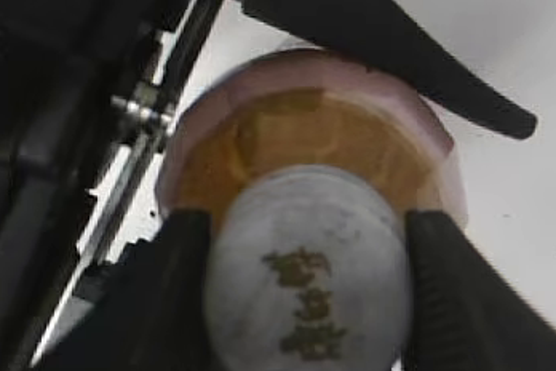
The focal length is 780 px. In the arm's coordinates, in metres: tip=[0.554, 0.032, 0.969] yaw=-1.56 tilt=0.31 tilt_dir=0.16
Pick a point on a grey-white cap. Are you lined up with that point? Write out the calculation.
Grey-white cap: at (310, 306)
Going straight down, the gripper lands at: (311, 272)
Error right in the image ≈ 0.000 m
Error up in the image ≈ 0.003 m
Image right, in the arm's axes = (cos(yaw), sin(yaw)) = (cos(-1.56), sin(-1.56)) = (0.011, -1.000)
Image up, in the arm's axes = (-sin(yaw), cos(yaw)) = (1.000, 0.011)
Move = error right × image right + error up × image up = 0.000 × (0.011, -1.000) + 0.003 × (1.000, 0.011) = (0.003, 0.000) m
Goal = tip + move = (0.554, 0.032) + (0.003, 0.000) = (0.557, 0.032) m
Distance to move = √(0.003² + 0.000²) = 0.003 m
Lined up (within 0.02 m)? 0.003 < 0.02, so yes
